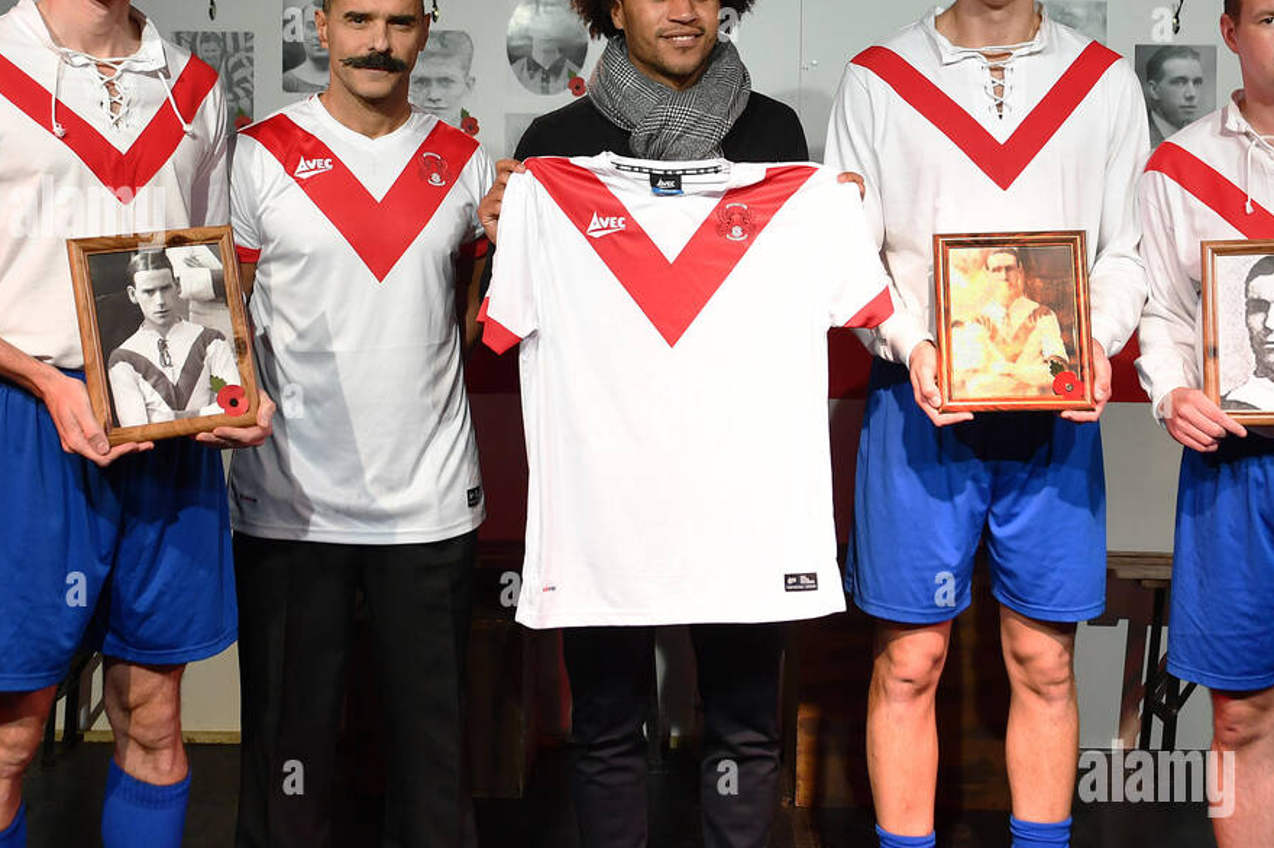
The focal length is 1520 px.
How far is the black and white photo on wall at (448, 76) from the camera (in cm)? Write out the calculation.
Edges: (447, 29), (453, 126)
True size ~ 29.1 cm
Size in the image = sqrt((453 - 447)**2 + (126 - 29)**2) = 97 px
Depth = focal length * true size / size in the image = 1520 * 29.1 / 97 = 456.0 cm
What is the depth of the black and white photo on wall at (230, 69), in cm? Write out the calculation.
Edges: (236, 30), (236, 126)
True size ~ 28.5 cm
Size in the image = 126 - 30 = 96 px
Depth = focal length * true size / size in the image = 1520 * 28.5 / 96 = 451.2 cm
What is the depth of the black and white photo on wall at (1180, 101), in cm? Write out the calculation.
Edges: (1152, 43), (1152, 146)
True size ~ 31.0 cm
Size in the image = 146 - 43 = 103 px
Depth = focal length * true size / size in the image = 1520 * 31.0 / 103 = 457.5 cm
